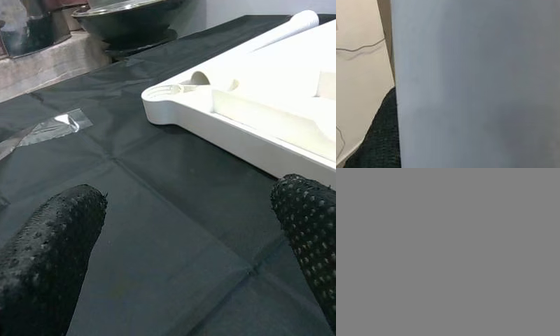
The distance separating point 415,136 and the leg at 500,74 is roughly 1.9 cm.
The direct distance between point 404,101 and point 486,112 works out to 1.6 cm.
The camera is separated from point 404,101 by 6.1 cm.
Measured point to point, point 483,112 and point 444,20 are 1.8 cm apart.
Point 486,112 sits 5.7 cm from the camera.
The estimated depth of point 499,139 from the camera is 5.8 cm.
